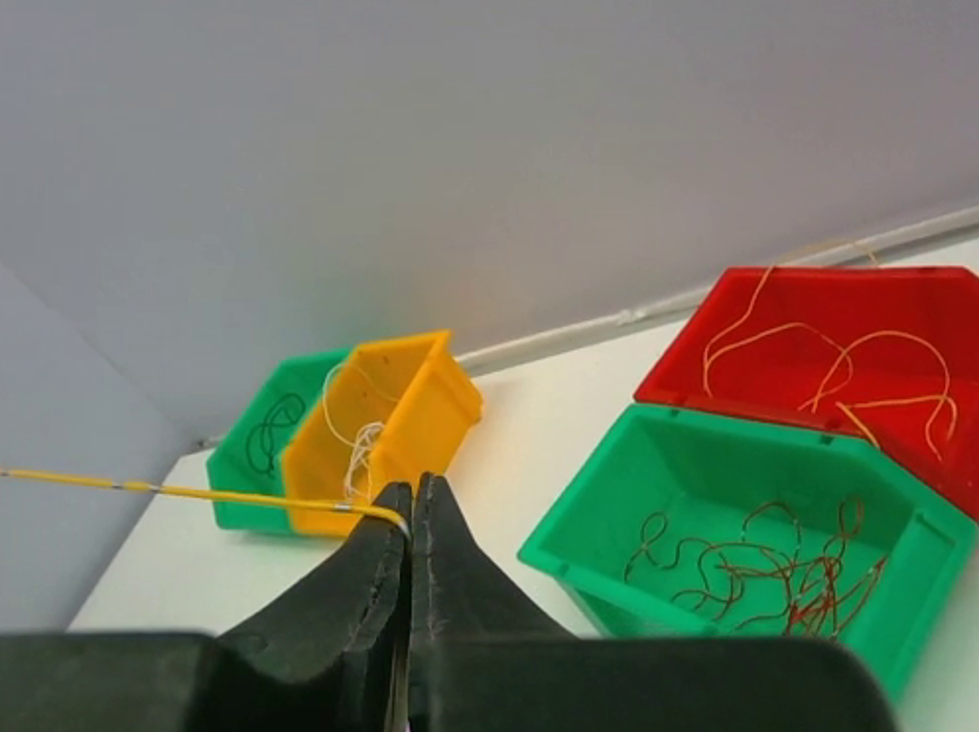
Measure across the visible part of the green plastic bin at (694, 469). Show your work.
Actual size ≈ 19.3 cm
Edges: (557, 498), (954, 584)
Size in the image = sqrt((954 - 557)^2 + (584 - 498)^2) = 406 px
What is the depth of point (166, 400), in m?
1.001
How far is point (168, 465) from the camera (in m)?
1.010
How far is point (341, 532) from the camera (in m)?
0.638
